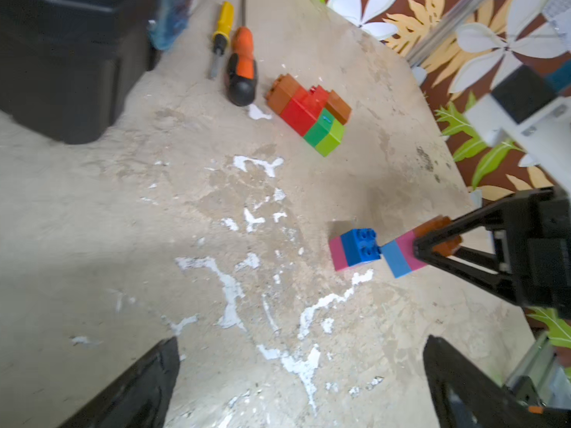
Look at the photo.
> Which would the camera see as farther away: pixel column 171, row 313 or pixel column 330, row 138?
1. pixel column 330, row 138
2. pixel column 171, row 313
1. pixel column 330, row 138
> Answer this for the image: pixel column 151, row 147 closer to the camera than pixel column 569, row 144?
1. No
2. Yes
1. No
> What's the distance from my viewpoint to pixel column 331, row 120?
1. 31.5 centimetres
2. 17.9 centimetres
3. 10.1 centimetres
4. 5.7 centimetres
1. 31.5 centimetres
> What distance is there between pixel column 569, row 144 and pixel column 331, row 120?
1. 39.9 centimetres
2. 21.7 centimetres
2. 21.7 centimetres
